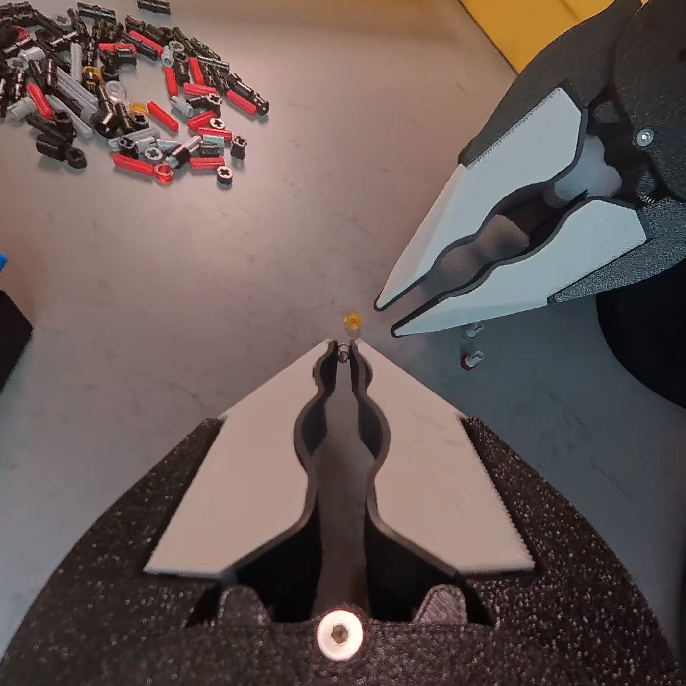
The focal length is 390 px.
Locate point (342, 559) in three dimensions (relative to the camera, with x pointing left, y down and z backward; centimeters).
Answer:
(0.0, 8.3, -14.2)

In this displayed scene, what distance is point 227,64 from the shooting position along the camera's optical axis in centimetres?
23.1

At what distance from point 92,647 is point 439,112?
1.080ft

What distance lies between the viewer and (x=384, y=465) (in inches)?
3.20

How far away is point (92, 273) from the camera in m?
0.161

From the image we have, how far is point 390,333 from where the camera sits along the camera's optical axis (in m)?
0.196

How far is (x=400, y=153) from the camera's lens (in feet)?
0.850

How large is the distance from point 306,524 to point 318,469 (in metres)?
0.089

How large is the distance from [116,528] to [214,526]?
1.7 cm

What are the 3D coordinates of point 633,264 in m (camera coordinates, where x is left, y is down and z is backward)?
(-0.112, -0.029, -0.155)

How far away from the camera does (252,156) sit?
217 millimetres

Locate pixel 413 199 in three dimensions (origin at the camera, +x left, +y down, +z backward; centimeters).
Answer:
(-4.2, -8.3, -24.5)

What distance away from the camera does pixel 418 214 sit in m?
0.241

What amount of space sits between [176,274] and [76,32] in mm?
131

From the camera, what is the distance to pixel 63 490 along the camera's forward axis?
125 millimetres

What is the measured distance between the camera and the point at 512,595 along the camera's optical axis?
0.185 ft

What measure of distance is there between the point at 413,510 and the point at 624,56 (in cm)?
16.9
